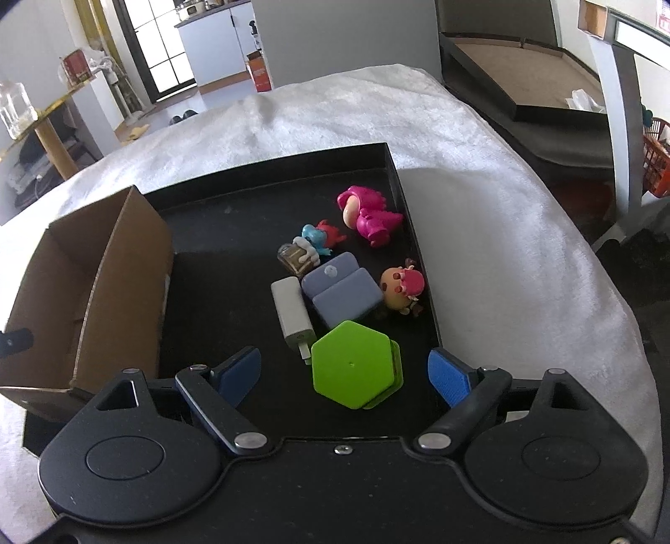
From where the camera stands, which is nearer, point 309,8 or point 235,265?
point 235,265

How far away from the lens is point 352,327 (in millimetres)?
170

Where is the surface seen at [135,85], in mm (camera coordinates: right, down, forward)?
(-2110, -1919, 2194)

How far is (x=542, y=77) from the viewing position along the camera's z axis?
466 millimetres

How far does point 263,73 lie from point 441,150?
77.16 inches

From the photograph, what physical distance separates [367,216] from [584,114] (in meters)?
0.47

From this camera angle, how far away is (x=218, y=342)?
0.759 feet

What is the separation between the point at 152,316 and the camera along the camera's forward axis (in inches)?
8.55

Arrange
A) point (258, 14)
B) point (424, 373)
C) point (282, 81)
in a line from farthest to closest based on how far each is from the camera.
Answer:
point (282, 81), point (258, 14), point (424, 373)

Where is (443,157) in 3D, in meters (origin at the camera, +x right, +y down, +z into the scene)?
(0.118, -0.138, 0.337)

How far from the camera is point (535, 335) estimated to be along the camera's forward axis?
192 millimetres

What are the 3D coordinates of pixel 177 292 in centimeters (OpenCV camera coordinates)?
(-15.9, 1.8, 26.9)

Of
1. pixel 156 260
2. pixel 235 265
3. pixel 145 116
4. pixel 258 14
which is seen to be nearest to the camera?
pixel 156 260

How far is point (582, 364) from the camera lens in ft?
0.56

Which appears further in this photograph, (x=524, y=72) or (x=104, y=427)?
(x=524, y=72)

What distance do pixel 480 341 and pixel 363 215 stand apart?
135mm

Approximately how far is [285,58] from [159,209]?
129.3 centimetres

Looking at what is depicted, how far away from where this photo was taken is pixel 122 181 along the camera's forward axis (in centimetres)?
48.5

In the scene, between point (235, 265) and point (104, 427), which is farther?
point (235, 265)

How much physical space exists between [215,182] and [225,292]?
5.94 inches

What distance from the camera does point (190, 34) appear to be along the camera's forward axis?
173.9 cm

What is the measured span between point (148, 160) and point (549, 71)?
899 mm

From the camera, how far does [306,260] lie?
10.02 inches
